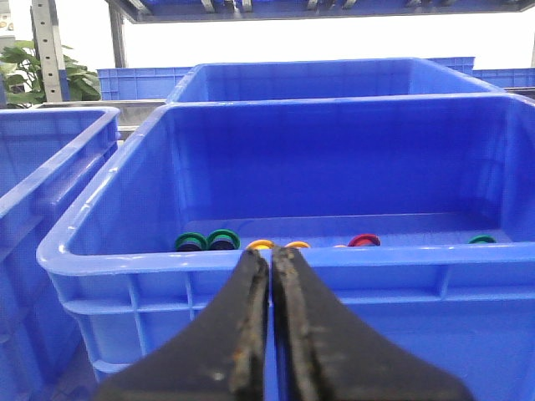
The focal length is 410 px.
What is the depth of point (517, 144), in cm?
47.3
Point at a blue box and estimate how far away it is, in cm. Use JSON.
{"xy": [389, 77], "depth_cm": 78.1}
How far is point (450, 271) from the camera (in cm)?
21.2
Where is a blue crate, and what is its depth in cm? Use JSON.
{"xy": [39, 333], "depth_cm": 30.6}
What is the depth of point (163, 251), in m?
0.42
